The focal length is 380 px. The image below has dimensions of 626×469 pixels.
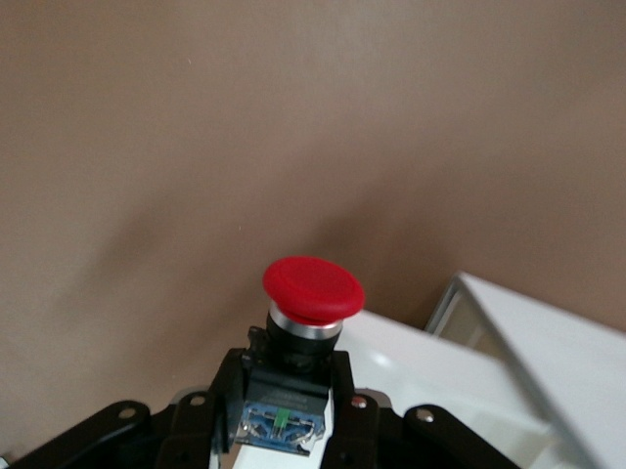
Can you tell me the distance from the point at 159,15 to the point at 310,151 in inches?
7.18

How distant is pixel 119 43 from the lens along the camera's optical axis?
0.349 metres

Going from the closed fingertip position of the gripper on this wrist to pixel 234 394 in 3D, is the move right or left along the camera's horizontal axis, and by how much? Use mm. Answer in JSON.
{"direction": "left", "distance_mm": 19}

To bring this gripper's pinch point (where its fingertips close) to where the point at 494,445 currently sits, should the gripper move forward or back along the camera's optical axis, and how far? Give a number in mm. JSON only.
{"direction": "forward", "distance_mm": 70}

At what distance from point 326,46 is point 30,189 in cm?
34.3

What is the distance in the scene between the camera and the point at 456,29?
32.7 cm

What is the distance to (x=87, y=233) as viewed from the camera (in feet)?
1.358

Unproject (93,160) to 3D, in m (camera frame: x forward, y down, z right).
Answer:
(0.387, -0.078, -0.229)

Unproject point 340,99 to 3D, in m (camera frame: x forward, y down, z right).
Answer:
(0.353, -0.128, 0.024)

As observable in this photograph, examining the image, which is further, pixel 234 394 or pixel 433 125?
pixel 433 125

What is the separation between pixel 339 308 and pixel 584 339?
1.042 feet

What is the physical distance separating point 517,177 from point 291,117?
0.740ft

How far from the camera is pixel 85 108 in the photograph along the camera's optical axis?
1.214 ft

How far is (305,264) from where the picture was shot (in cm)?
15.8

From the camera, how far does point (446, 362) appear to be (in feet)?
0.826

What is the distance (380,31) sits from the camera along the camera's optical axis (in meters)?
0.332

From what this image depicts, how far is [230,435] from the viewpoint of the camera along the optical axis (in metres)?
0.130

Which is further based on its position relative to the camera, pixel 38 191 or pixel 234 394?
pixel 38 191

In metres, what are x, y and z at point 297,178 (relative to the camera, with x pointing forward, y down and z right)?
(0.380, -0.058, -0.018)

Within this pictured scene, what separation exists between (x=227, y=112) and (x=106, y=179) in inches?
5.88

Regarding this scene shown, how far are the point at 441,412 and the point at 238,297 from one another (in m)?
0.342

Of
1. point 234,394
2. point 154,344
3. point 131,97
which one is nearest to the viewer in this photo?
point 234,394

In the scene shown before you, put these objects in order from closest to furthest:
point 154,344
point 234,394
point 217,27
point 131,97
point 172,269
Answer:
point 234,394 → point 217,27 → point 131,97 → point 172,269 → point 154,344

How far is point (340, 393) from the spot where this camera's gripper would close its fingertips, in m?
0.046

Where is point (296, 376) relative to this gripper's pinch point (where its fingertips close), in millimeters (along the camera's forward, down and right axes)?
(-20, -6, 4)

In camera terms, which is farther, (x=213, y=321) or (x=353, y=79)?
(x=213, y=321)

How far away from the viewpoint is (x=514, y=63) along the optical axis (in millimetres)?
333
